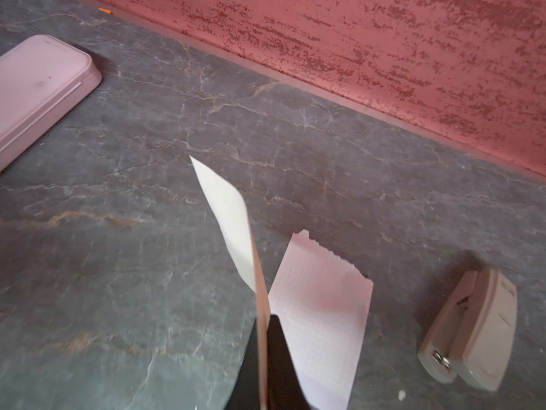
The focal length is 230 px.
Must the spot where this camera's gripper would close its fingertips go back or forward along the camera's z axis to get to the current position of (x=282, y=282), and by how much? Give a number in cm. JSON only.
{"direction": "forward", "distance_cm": 12.4}

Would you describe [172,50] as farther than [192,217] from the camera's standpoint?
Yes

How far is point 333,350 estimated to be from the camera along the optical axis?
20.1cm

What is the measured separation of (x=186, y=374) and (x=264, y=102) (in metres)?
0.290

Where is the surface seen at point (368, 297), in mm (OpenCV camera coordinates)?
(90, 82, 226)

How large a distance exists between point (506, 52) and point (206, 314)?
0.384 metres

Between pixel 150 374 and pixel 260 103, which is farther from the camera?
pixel 260 103

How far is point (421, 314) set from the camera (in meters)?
0.230

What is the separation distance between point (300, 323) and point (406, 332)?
0.336ft

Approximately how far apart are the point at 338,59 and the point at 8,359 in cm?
44.0

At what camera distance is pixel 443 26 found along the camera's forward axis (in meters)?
0.244

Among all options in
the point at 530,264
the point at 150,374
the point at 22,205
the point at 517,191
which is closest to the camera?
the point at 150,374

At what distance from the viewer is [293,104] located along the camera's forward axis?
31.2 centimetres

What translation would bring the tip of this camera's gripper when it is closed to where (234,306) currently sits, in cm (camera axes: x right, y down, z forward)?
(-3.1, 3.7, 11.4)

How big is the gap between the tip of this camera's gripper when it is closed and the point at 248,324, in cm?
12.2

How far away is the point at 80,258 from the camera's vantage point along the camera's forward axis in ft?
0.676

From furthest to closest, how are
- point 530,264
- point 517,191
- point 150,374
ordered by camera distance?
1. point 517,191
2. point 530,264
3. point 150,374

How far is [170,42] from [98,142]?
0.589 ft

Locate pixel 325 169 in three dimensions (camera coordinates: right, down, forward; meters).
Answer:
(0.062, -0.040, 0.279)

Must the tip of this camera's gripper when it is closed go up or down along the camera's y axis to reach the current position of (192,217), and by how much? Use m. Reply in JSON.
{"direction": "up", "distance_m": 0.037}

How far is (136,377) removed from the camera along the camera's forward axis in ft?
0.592

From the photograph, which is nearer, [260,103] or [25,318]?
[25,318]

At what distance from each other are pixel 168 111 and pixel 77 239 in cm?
16.6

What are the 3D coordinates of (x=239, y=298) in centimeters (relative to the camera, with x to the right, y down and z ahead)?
(-3.2, 8.0, 21.3)

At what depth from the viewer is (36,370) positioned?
0.568 ft

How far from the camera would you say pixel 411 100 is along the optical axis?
0.322 metres

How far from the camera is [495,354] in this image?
18.2 centimetres
